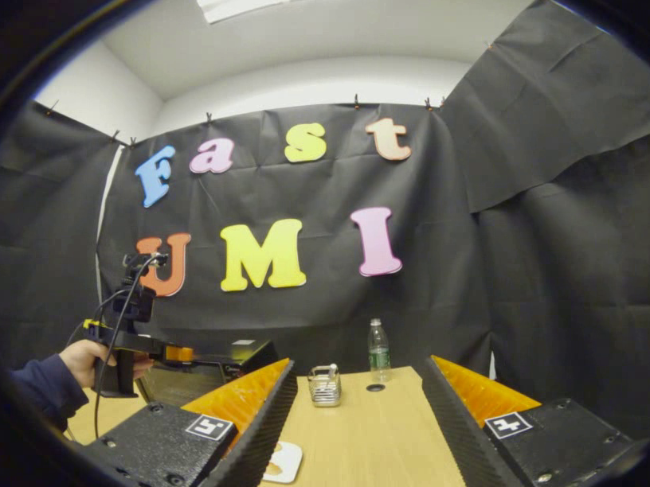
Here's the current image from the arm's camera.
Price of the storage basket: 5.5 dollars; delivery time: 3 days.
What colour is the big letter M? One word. Yellow
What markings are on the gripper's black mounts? Each mount has a square black-and-white marker on it.
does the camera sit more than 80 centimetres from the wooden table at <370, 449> No.
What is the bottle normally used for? Holding a drink
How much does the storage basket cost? The storage basket costs 5.5 dollars.
